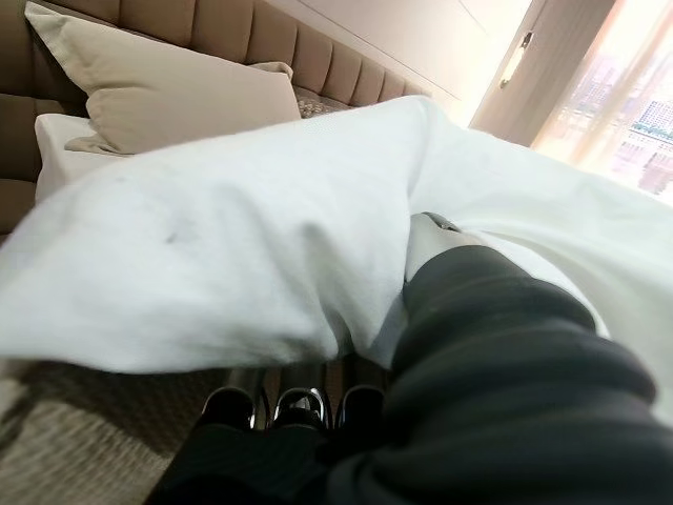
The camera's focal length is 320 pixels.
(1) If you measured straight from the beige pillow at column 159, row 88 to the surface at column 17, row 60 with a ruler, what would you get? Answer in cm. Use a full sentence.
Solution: The beige pillow at column 159, row 88 and the surface at column 17, row 60 sit about 30.4 cm from each other.
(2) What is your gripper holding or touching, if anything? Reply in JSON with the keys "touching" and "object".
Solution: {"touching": true, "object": "white bedding"}
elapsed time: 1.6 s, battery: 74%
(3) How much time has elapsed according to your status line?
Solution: The elapsed time is 1.6 s.
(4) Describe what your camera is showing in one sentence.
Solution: A dark ribbed robot arm or gripper part reaches against white bedding on a bed with a beige pillow and a brown padded headboard, with a bright curtained window at the right.
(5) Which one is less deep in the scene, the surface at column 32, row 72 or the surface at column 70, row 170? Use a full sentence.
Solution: Between the surface at column 32, row 72 and the surface at column 70, row 170, the one that comes first in depth is the surface at column 70, row 170.
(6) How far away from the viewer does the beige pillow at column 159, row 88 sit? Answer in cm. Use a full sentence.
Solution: Relative to the camera, the beige pillow at column 159, row 88 sits at a depth of 70.2 cm.
